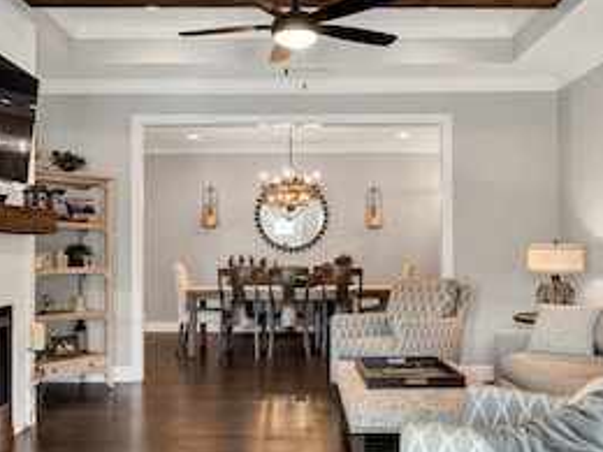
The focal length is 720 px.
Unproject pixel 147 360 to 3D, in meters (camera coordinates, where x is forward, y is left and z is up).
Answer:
(7.59, 1.65, -1.44)

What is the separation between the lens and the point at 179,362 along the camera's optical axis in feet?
24.3

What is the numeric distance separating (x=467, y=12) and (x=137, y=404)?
155 inches

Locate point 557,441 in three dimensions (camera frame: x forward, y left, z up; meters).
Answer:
(1.96, -0.70, -0.59)

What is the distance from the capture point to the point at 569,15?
4.80 metres

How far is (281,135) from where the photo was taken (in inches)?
390

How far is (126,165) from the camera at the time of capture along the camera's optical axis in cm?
642

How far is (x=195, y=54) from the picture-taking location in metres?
5.96

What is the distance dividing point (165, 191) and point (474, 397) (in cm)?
822

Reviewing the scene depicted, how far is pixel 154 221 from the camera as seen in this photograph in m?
10.5

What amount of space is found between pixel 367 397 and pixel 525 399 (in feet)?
3.04

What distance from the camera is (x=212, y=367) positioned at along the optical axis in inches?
280

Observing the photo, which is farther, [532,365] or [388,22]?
[388,22]

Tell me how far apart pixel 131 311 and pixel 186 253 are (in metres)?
4.19

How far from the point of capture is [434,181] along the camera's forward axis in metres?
10.8

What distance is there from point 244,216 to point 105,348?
4.61 meters

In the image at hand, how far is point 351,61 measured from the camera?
6.11 meters

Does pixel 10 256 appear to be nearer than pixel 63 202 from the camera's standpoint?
Yes

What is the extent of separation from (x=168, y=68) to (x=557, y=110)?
3.48m

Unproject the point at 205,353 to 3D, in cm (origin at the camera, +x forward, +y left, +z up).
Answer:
(802, 109, -144)

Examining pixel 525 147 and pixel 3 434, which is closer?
pixel 3 434
